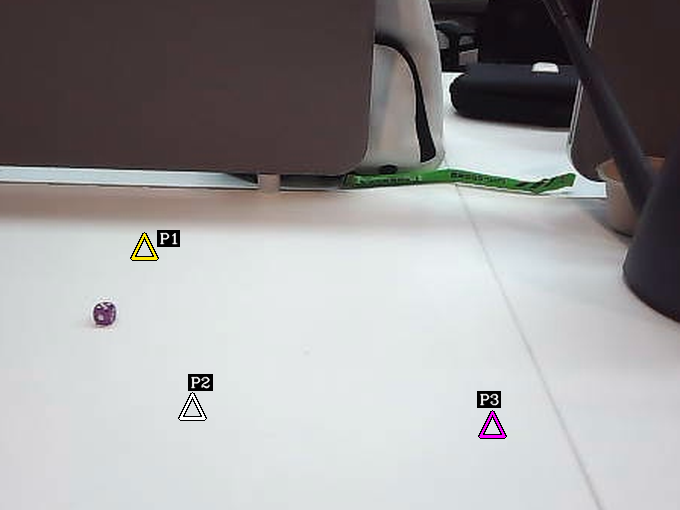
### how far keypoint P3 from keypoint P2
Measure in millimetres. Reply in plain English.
The 3D distance between keypoint P3 and keypoint P2 comes to 169 mm.

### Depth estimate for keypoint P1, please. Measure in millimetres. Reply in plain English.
The depth of keypoint P1 is 592 mm.

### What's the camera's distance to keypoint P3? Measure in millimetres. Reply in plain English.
The image puts keypoint P3 at a depth of 388 mm.

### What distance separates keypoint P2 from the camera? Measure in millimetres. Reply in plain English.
The image puts keypoint P2 at a depth of 390 mm.

